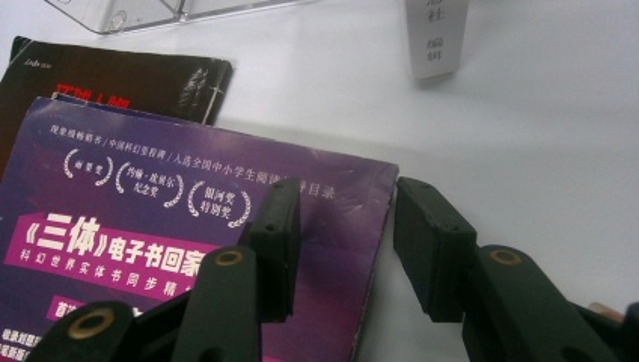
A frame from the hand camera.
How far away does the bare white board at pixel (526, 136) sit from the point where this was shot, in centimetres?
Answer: Its depth is about 10.4cm.
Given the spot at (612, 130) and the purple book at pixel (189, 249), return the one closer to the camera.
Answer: The spot at (612, 130), by the look of it.
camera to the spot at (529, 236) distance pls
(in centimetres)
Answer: Around 9.7cm.
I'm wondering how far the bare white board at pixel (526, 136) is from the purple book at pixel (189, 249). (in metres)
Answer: They're about 0.123m apart.
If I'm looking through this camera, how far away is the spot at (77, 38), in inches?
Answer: 8.9in.
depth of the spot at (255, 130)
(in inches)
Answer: That's 5.8in.
